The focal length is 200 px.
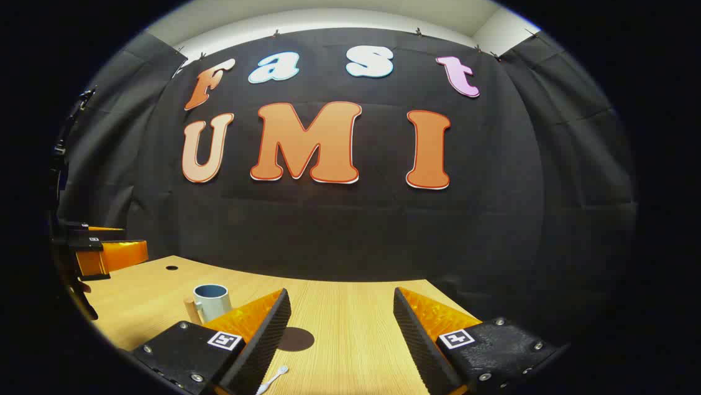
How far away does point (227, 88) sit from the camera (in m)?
0.612

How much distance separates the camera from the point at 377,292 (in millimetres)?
499

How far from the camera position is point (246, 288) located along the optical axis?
442mm

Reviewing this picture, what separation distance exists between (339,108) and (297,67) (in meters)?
0.305

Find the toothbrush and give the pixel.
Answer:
(267, 384)

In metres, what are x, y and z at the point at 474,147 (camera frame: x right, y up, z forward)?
(0.437, 0.204, 0.581)

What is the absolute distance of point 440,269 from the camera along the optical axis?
1.950 ft

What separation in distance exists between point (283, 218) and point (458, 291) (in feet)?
2.284

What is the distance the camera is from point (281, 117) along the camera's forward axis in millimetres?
591

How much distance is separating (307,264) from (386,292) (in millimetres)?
276

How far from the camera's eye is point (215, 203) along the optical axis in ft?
2.004

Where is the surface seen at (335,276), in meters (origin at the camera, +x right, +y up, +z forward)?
(-0.048, -0.294, 0.604)

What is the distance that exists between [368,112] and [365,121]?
4.0 cm

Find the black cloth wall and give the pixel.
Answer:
[343,231]

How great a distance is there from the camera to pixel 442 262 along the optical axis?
1.947 ft

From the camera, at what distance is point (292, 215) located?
60.3cm

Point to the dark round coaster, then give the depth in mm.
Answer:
(295,339), 260 mm
